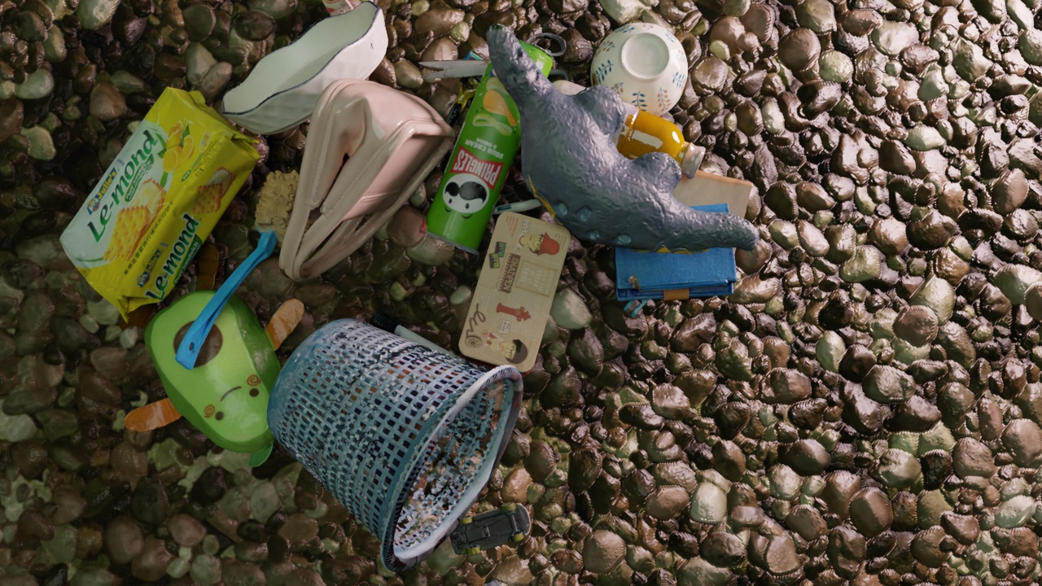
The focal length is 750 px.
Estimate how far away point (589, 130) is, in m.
0.740
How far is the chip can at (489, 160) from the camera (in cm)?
83.2
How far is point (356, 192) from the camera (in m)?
0.744
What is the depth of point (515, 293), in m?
0.798
